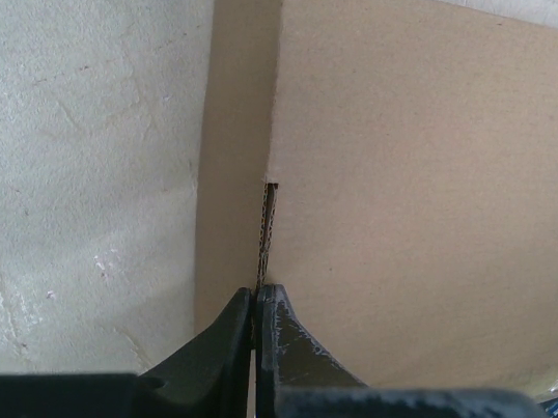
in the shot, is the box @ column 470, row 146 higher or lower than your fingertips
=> Higher
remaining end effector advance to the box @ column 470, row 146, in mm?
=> 46 mm
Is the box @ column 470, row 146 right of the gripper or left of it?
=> Right
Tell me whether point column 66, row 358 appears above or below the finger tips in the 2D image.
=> Below
